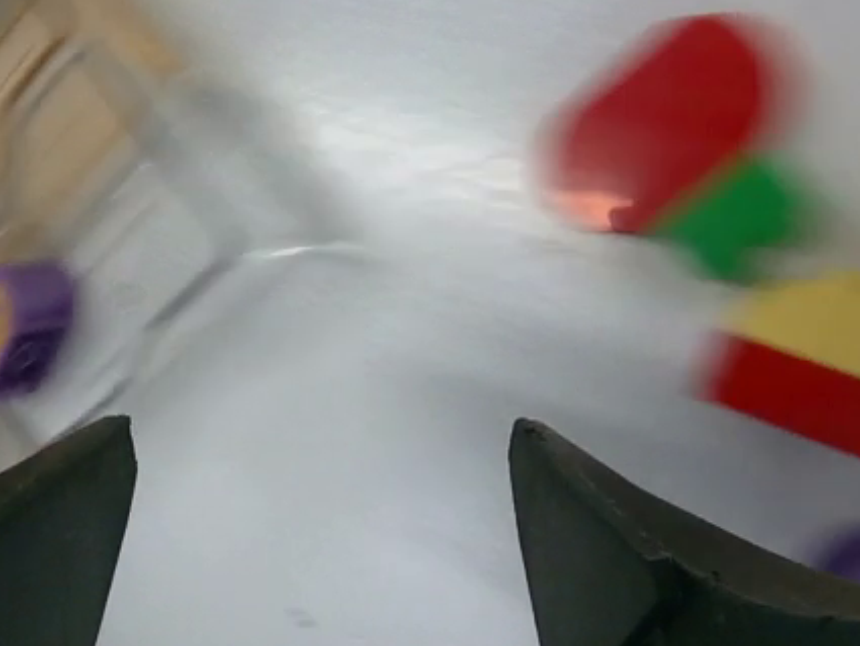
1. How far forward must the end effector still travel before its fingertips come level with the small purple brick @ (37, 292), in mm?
The small purple brick @ (37, 292): 115 mm.
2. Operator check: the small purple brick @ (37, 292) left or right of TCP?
Easy: left.
